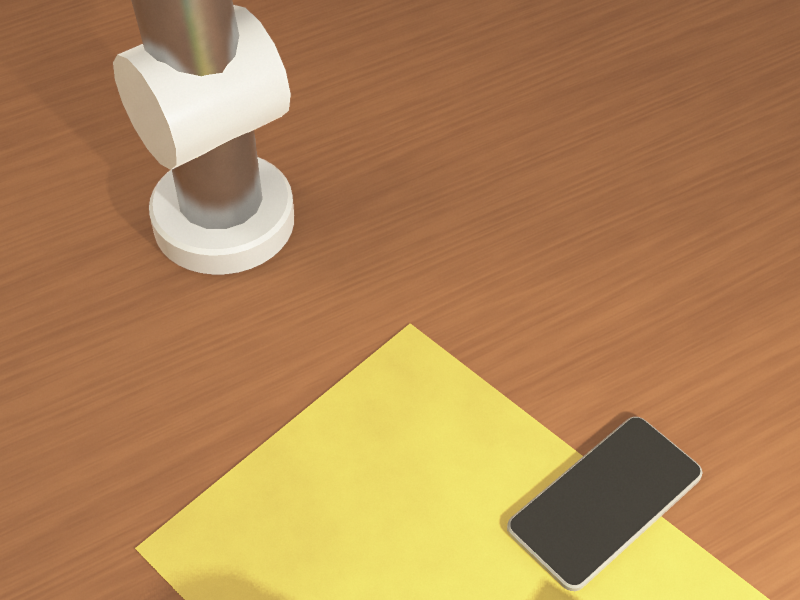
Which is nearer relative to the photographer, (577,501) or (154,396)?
(577,501)

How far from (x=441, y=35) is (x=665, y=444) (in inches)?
22.39

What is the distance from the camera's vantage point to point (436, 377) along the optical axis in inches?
39.66

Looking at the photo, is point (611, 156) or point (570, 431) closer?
point (570, 431)

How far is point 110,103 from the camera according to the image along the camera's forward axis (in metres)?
1.227

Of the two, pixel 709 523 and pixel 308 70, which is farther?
pixel 308 70

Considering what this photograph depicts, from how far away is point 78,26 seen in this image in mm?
1308

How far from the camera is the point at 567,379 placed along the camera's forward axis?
3.310ft

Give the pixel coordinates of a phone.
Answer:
[603,502]

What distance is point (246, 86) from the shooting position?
0.952m

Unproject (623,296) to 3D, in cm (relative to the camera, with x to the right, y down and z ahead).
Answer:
(20.6, -0.3, 106.8)

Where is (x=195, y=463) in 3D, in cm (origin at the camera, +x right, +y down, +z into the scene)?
(-16.8, 13.5, 95.3)

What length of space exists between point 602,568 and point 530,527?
63 mm

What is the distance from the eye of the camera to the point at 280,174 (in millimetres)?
1114

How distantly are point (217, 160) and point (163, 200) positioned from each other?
0.114 meters

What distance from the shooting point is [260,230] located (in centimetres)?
106.8

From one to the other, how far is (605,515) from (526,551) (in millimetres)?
70

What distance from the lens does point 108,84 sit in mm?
1246
